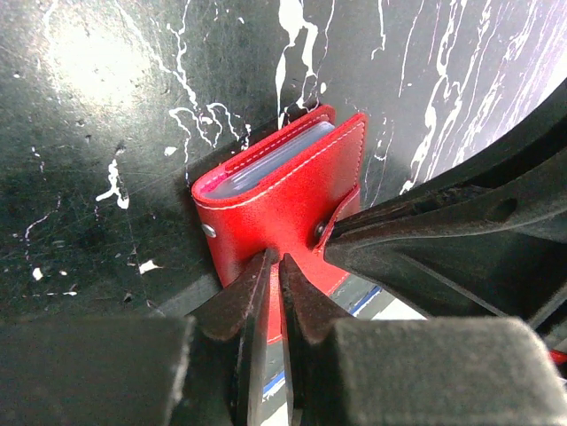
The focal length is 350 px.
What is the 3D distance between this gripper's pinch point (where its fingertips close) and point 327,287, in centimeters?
6.2

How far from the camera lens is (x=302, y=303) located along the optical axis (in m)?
0.089

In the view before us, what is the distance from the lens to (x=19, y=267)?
0.091 metres

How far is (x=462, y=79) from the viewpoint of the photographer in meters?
0.248

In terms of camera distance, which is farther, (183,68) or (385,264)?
(385,264)

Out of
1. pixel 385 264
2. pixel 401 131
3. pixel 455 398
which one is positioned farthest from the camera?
pixel 401 131

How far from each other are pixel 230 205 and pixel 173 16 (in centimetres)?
5.4

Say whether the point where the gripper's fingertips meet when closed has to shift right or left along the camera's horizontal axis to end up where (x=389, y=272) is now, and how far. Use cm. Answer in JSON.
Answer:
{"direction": "right", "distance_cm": 5.0}

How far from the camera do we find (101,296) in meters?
0.114

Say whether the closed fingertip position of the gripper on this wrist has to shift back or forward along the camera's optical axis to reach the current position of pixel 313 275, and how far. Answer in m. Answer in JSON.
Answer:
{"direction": "forward", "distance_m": 0.031}

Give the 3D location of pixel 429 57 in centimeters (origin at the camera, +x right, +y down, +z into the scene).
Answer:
(8.7, -9.0, 19.7)

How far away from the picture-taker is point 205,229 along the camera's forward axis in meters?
0.122

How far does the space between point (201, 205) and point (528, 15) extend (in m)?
0.333

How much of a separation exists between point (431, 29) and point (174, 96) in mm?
155

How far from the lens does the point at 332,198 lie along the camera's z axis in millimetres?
153

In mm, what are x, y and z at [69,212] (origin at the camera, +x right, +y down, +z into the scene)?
(-56, -1, 93)

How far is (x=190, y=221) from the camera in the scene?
0.126m

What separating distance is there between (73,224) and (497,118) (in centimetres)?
41.9

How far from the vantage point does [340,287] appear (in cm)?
27.8

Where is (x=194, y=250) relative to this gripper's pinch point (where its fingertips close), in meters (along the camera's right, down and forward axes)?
(-0.030, -0.005, -0.014)

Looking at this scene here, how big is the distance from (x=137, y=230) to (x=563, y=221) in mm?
124

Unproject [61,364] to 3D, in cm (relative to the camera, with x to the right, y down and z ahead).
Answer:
(-2.0, 1.4, 3.1)

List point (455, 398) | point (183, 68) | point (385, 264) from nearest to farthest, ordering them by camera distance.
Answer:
point (455, 398)
point (183, 68)
point (385, 264)

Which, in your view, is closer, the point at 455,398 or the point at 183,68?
the point at 455,398

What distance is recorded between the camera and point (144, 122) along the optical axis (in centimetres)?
9.6

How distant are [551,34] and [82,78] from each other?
0.472 m

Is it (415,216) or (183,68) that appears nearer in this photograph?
(183,68)
